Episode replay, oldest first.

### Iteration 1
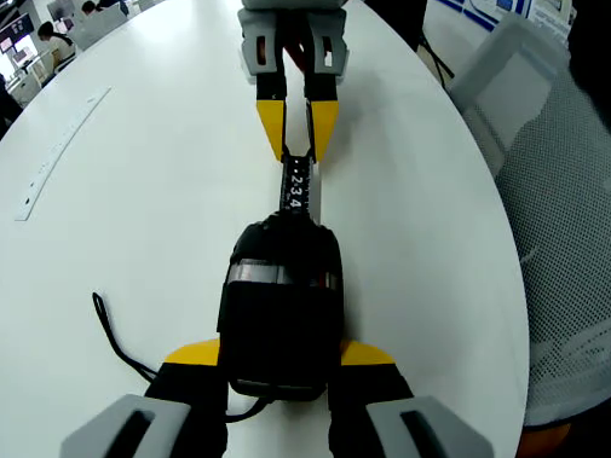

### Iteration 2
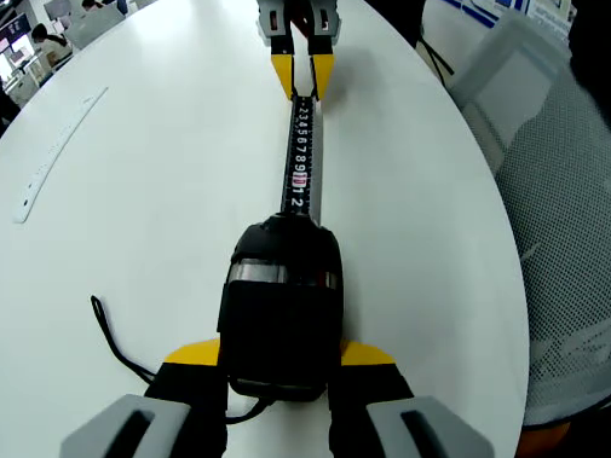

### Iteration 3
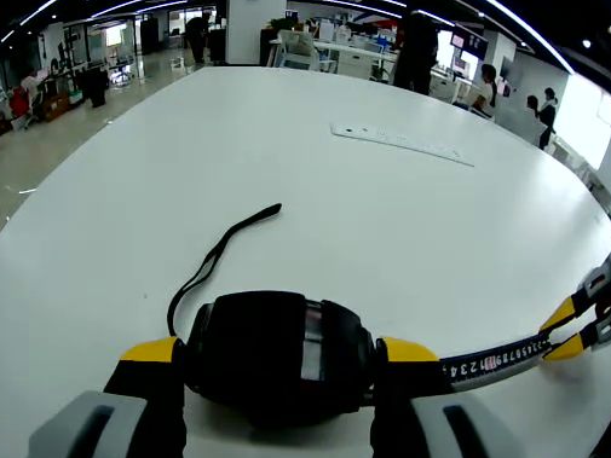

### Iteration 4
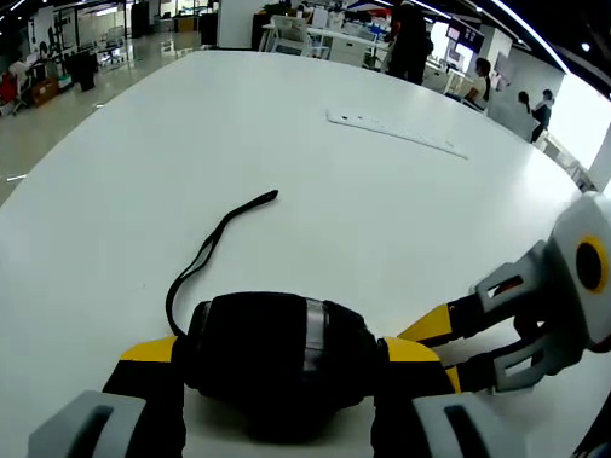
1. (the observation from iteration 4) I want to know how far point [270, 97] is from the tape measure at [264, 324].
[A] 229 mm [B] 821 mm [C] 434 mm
C
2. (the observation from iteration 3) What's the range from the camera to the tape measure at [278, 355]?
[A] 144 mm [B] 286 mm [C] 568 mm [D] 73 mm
D
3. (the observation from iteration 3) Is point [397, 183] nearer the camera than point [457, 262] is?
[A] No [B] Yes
A
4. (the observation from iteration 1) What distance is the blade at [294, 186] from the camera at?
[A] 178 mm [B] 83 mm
A
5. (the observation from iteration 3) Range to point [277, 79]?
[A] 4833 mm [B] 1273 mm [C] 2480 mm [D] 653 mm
D
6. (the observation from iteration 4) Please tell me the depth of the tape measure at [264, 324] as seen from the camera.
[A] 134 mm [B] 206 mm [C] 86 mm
C
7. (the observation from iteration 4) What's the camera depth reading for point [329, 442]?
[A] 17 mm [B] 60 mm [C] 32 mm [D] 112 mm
D
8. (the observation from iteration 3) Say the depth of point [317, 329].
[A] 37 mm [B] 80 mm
B
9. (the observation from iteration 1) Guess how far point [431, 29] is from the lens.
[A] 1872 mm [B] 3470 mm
A
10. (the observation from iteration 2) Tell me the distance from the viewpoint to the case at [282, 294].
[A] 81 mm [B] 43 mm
A
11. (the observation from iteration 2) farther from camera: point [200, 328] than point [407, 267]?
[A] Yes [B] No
B
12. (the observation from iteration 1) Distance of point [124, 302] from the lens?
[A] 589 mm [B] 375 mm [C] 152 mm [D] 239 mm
C
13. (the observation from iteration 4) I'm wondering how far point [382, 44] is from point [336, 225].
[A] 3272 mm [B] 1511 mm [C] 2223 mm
A
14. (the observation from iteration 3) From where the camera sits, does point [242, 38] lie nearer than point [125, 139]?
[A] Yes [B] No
B
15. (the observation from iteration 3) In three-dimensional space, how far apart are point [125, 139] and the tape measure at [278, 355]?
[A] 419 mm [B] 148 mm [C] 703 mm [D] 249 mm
A
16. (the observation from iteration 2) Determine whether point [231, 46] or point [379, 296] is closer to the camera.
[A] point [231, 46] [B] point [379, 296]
B
